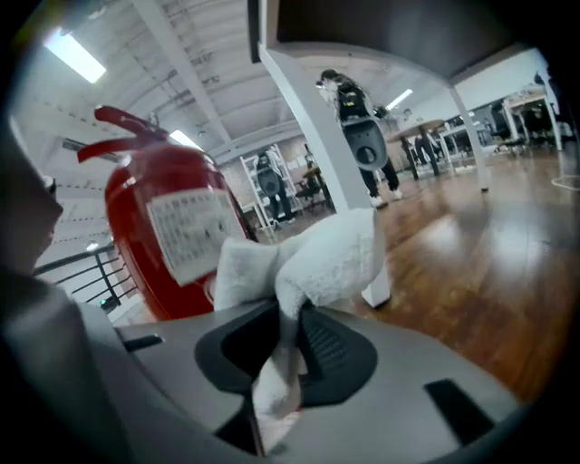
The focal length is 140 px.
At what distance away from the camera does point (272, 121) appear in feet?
10.963

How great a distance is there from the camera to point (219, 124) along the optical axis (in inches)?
88.93

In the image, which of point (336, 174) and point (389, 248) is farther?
point (389, 248)

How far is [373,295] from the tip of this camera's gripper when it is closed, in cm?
28.2

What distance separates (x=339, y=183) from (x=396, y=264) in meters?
0.374

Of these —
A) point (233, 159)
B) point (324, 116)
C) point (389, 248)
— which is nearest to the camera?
point (324, 116)

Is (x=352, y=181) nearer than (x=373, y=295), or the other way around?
(x=352, y=181)

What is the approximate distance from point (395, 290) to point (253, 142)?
4.401 m

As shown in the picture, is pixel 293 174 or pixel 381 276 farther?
pixel 293 174

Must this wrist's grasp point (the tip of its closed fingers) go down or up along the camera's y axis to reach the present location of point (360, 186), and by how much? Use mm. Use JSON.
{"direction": "up", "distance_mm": 132}

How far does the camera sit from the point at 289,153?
371.5 centimetres

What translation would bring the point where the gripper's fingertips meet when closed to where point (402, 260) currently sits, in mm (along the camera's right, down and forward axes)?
(390, 48, 278)

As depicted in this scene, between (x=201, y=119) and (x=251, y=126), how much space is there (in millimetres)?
1446

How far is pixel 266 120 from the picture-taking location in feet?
10.539

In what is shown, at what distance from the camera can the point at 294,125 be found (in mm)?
3412

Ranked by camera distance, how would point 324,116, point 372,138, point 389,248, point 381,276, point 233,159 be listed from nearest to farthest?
point 324,116 → point 381,276 → point 389,248 → point 372,138 → point 233,159

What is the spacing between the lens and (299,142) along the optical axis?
370.2 centimetres

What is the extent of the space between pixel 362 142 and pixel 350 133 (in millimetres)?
121

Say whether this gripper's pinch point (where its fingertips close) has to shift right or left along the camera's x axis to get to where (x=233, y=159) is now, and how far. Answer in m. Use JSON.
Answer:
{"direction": "left", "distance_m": 1.638}

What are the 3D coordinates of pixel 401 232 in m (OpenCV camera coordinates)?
(0.544, 0.007, 0.560)

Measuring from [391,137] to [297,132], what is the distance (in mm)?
2936

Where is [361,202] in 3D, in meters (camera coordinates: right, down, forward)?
(0.124, -0.050, 0.223)

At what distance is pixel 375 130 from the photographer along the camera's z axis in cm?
81.2

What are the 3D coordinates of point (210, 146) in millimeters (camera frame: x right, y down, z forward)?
(-2298, -2446, 3256)

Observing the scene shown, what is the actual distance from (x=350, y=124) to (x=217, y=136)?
11.918 feet

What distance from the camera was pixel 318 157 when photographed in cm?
23.5

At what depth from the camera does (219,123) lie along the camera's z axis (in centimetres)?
223.4
